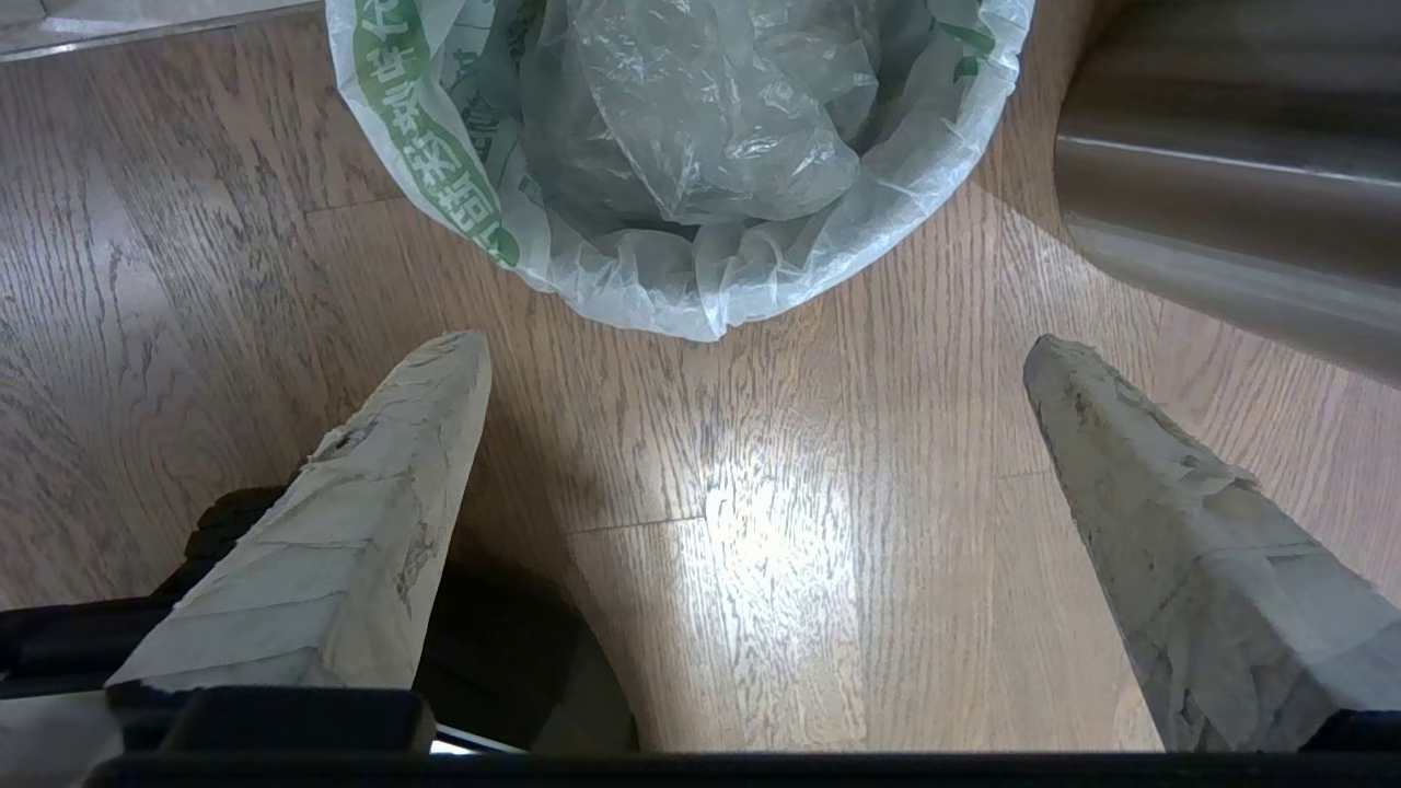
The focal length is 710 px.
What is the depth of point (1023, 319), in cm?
56.6
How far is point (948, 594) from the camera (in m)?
0.67
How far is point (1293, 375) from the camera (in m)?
0.59
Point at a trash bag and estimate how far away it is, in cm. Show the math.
Position in the image: (683, 261)
Opposite edges: (390, 170), (970, 170)
Apparent size = 970 − 390 = 580 px
Real size ≈ 18.3 cm
Distance = focal length × real size ÷ apparent size = 710 × 18.3 ÷ 580 = 22.4 cm
